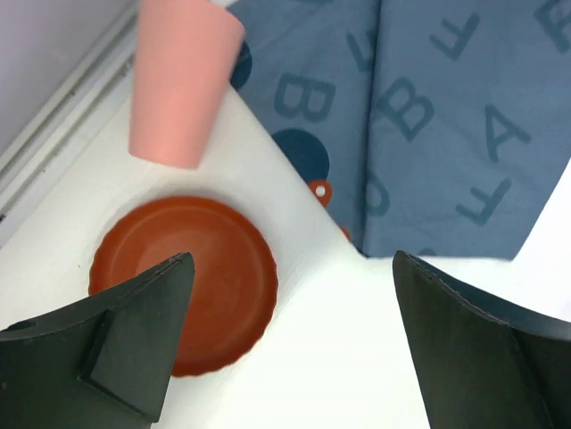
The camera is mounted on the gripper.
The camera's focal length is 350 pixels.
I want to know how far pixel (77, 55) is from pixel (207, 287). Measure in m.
0.254 m
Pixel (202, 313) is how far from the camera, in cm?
34.7 cm
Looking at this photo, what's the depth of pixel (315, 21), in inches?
13.8 in
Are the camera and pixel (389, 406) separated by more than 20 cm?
yes
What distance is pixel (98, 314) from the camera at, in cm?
8.1 cm
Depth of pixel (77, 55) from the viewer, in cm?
32.7 cm
